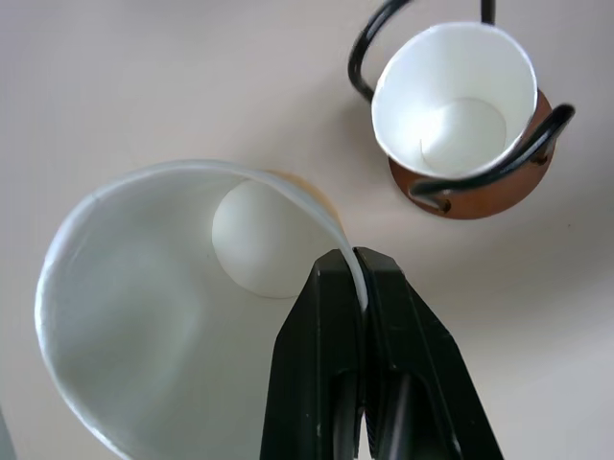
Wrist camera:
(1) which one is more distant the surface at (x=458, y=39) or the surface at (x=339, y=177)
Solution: the surface at (x=339, y=177)
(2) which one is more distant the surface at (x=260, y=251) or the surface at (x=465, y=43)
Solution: the surface at (x=465, y=43)
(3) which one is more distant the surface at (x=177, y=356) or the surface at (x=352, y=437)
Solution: the surface at (x=177, y=356)
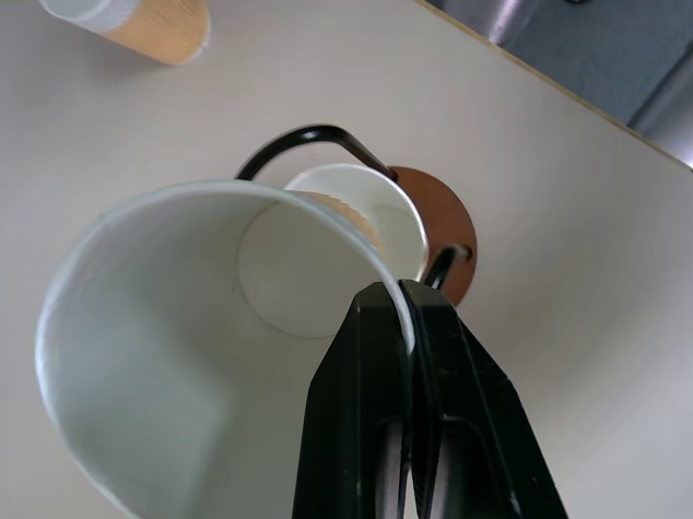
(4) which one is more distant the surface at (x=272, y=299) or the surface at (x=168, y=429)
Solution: the surface at (x=272, y=299)
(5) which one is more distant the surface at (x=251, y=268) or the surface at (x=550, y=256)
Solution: the surface at (x=550, y=256)
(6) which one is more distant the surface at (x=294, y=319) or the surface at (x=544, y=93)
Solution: the surface at (x=544, y=93)
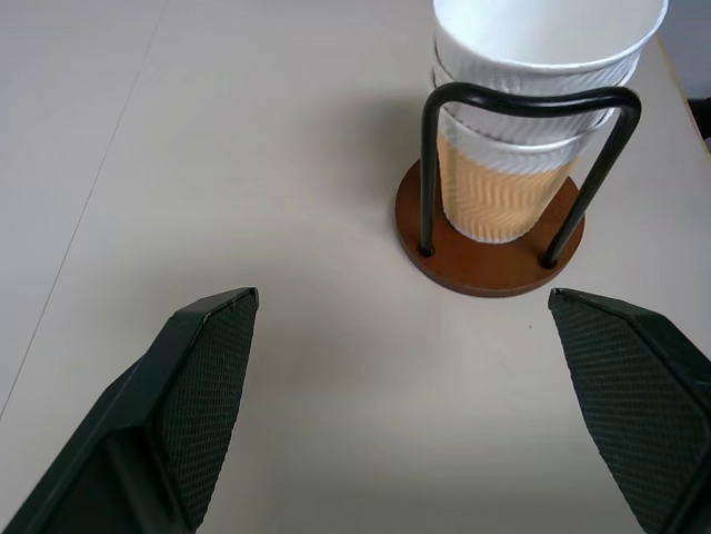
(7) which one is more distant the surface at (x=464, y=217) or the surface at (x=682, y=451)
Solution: the surface at (x=464, y=217)
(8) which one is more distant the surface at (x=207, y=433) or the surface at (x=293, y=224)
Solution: the surface at (x=293, y=224)
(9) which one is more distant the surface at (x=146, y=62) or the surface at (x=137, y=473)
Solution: the surface at (x=146, y=62)
